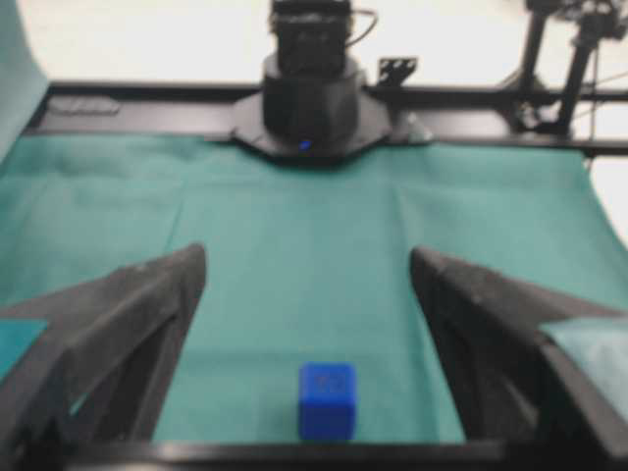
Which is the more distant of the spot at pixel column 442, row 205 and the spot at pixel column 128, row 64?
(A) the spot at pixel column 128, row 64
(B) the spot at pixel column 442, row 205
A
Which is the more distant of the spot at pixel column 412, row 38 and the spot at pixel column 352, row 338?
(A) the spot at pixel column 352, row 338
(B) the spot at pixel column 412, row 38
B
Which is the more distant of the spot at pixel column 508, row 89 and the spot at pixel column 16, row 263?
(A) the spot at pixel column 16, row 263
(B) the spot at pixel column 508, row 89
B
From where this photo was taken, how far away is the spot at pixel column 506, row 216?
(A) 669 mm
(B) 86 mm
(C) 171 mm
(D) 338 mm
A
